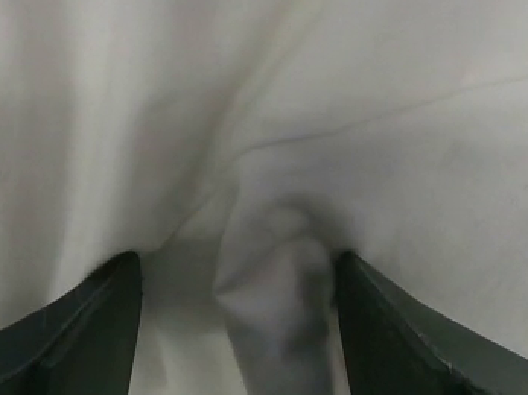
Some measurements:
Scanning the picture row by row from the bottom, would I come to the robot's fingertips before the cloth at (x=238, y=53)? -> yes
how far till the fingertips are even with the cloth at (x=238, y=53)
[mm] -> about 22 millimetres
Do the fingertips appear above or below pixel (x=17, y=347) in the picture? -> above
